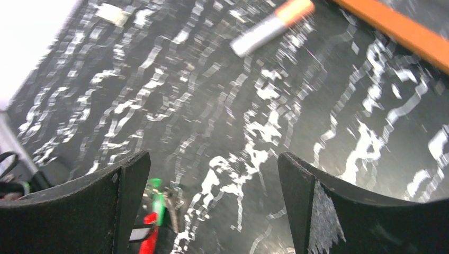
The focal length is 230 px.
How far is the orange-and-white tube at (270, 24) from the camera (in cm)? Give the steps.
True size ≈ 3.0 cm
Edge pixels: (266, 17), (278, 35)
Apparent size = √((278 − 266)² + (35 − 17)²) = 22 px
Depth = focal length × true size / apparent size = 230 × 3.0 / 22 = 31.4 cm
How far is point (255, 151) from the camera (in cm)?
28.1
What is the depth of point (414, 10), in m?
0.252
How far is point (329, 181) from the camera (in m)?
0.092
